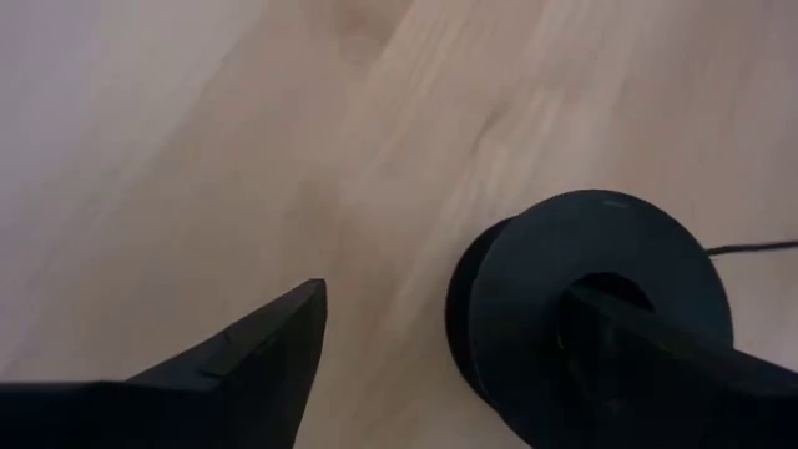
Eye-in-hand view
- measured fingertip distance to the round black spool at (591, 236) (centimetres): 4.2
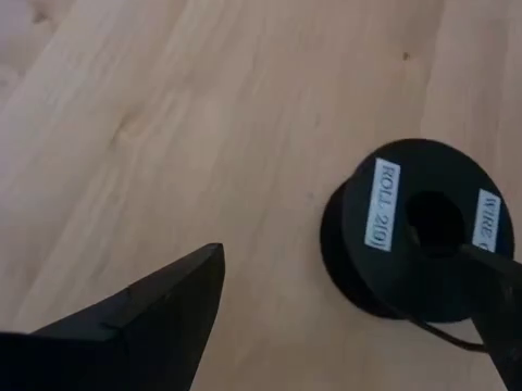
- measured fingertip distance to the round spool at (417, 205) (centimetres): 4.2
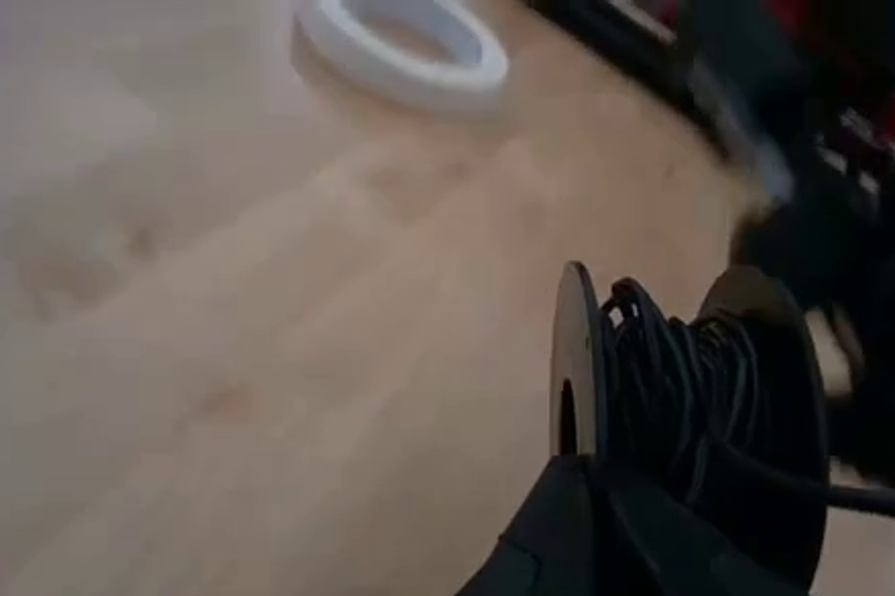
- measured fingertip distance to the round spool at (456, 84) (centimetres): 28.3
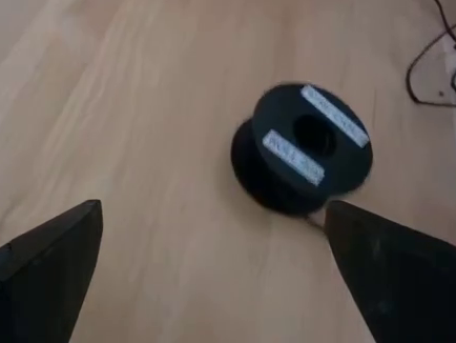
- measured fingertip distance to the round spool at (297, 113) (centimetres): 9.7
